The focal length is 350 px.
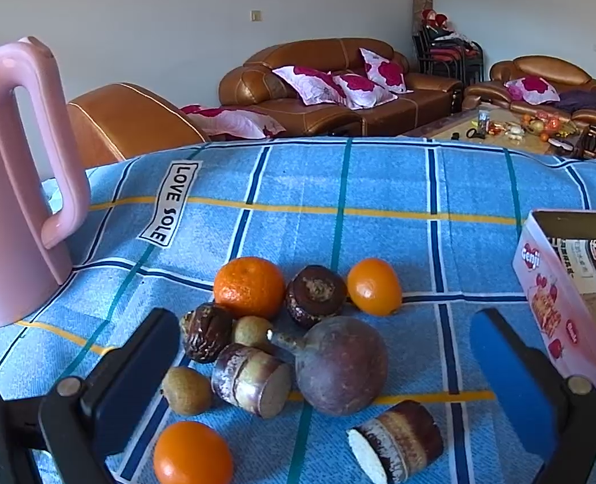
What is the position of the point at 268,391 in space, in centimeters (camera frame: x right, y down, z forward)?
(-1.5, 7.3, 15.9)

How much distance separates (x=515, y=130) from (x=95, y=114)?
1.930m

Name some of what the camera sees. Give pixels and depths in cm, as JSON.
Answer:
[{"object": "purple round fruit", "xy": [341, 367], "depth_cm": 14.7}, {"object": "tangerine", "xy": [248, 287], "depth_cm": 21.3}]

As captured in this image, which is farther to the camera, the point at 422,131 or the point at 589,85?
the point at 589,85

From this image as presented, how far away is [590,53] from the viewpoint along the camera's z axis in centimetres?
237.5

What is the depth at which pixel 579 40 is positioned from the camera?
94.21 inches

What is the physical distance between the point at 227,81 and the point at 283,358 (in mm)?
2472

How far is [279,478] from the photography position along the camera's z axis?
0.138 metres

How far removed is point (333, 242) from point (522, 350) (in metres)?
0.205

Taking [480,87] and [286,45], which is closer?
[286,45]

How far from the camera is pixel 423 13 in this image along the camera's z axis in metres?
3.247

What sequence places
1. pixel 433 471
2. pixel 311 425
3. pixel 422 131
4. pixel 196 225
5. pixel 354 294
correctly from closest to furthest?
pixel 433 471, pixel 311 425, pixel 354 294, pixel 196 225, pixel 422 131

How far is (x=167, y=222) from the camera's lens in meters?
0.311

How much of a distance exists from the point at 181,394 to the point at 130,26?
2330 millimetres

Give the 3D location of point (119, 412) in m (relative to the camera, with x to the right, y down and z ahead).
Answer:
(-0.042, 0.041, 0.067)

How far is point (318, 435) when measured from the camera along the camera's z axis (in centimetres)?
15.8

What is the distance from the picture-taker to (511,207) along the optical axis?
26.8cm

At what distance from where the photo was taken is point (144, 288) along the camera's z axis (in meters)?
0.249
